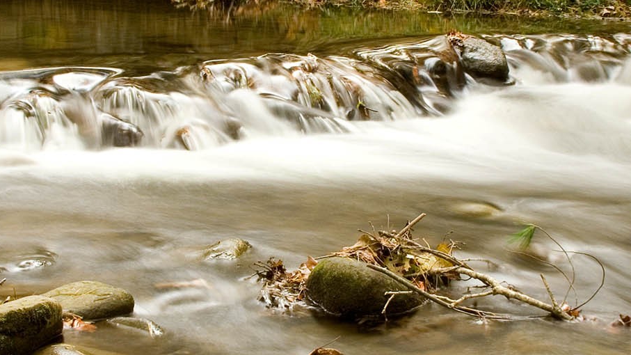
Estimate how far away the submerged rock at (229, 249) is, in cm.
570.7
